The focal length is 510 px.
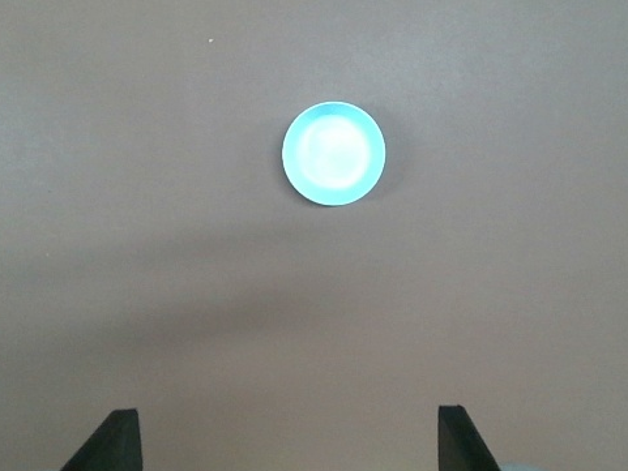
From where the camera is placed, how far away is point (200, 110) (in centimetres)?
62.2

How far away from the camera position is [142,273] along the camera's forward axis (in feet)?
2.18

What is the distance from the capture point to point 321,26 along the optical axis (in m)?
0.60

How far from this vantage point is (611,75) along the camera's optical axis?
60.2 cm

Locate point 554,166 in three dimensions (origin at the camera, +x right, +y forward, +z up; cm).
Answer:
(30.1, 62.4, 8.7)

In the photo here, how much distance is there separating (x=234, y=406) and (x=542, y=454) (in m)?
0.44

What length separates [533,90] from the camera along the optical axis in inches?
23.94

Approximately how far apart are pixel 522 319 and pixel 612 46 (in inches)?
14.01

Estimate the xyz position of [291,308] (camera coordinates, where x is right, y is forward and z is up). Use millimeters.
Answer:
(-29, 668, -96)

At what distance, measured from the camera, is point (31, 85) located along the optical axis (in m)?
0.62

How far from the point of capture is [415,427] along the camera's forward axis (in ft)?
2.28

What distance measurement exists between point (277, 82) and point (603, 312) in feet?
1.70

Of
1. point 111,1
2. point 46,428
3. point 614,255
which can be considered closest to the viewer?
point 111,1

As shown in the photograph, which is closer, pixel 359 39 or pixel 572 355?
pixel 359 39

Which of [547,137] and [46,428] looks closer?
[547,137]

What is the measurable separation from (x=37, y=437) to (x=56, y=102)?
46.3 cm

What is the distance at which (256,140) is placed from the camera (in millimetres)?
628

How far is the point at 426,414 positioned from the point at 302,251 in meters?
0.28

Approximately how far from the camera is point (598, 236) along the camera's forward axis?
2.099 feet

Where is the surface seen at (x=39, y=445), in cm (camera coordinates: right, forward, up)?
(-38.6, 71.5, -29.6)

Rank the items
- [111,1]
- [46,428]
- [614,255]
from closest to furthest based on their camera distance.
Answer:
[111,1] → [614,255] → [46,428]

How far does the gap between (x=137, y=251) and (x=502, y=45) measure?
1.712ft

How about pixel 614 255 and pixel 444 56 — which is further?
pixel 614 255
